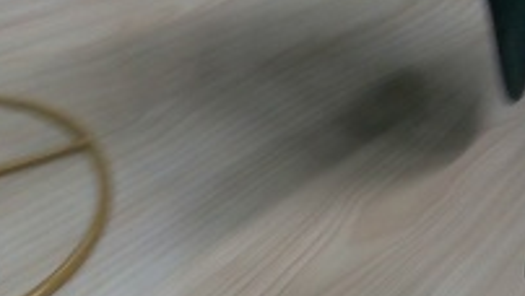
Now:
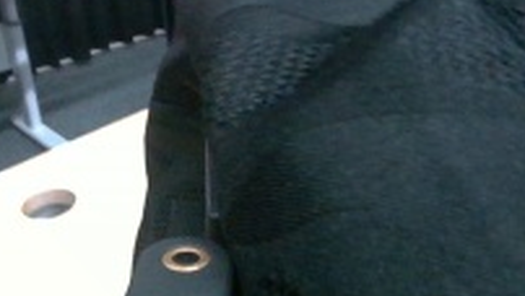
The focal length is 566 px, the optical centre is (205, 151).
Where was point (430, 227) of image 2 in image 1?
out of view
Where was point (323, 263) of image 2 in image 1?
out of view
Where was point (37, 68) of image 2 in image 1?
out of view
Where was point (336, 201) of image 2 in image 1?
out of view
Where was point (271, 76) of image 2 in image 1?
out of view
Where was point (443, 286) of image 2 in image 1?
out of view
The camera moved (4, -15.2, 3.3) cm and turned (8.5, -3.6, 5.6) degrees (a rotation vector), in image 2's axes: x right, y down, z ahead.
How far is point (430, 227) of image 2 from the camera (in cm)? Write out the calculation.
Match in image 1: out of view, so can't triangulate
Depth: about 6.3 cm
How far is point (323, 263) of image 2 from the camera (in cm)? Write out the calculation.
Match in image 1: out of view, so can't triangulate
Depth: about 6.8 cm
